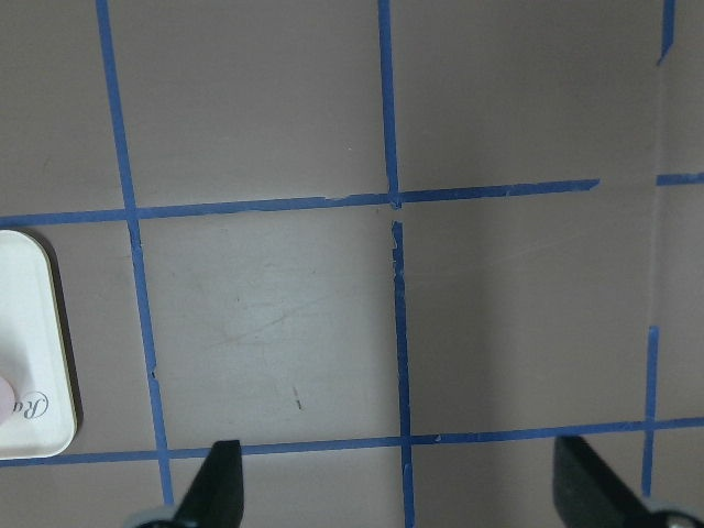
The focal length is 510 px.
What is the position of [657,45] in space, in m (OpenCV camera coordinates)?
(0.262, -0.191, 0.440)

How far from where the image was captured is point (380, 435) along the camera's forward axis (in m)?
0.50

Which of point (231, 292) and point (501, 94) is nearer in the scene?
point (501, 94)

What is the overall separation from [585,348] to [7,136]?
0.57 m

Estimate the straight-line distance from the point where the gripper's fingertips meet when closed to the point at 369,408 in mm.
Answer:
348

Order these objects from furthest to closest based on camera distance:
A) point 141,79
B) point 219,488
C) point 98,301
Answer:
point 98,301 > point 141,79 > point 219,488

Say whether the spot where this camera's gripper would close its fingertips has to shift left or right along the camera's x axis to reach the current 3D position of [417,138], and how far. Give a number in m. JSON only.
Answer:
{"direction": "right", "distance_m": 0.043}

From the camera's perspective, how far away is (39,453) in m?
0.50

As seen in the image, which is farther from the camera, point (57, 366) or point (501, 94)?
point (57, 366)

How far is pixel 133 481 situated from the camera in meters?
0.51

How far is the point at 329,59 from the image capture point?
44.2 cm

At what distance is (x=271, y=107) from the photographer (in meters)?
0.45

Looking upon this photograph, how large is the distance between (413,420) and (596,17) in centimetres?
40.0

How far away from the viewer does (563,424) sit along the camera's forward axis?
50.2 cm

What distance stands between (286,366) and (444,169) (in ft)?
0.78

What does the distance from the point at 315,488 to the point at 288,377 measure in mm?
121

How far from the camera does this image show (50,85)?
445 millimetres

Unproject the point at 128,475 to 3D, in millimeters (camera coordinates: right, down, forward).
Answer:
(-228, 210, 511)

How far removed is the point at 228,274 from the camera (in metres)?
0.47

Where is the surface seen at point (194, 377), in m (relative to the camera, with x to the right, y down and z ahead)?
(-0.155, 0.108, 0.493)

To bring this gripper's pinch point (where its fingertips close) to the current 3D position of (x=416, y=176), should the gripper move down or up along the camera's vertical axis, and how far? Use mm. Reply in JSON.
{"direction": "up", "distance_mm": 138}

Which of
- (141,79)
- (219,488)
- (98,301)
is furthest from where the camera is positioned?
(98,301)

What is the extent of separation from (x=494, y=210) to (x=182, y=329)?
1.024 feet

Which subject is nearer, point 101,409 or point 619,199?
point 619,199

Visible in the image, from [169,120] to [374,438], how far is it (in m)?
0.35

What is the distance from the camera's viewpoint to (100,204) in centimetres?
46.4

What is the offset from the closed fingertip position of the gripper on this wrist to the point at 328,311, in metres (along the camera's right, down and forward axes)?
(-0.038, -0.014, 0.322)
